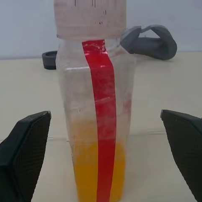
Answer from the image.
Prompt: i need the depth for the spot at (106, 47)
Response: Approx. 3.6 inches

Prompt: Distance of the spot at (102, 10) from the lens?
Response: Approx. 3.1 inches

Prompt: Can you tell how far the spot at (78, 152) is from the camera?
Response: Approx. 4.3 inches

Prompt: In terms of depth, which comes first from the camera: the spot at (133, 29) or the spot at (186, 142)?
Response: The spot at (186, 142)

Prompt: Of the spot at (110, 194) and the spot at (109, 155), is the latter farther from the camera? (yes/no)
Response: No

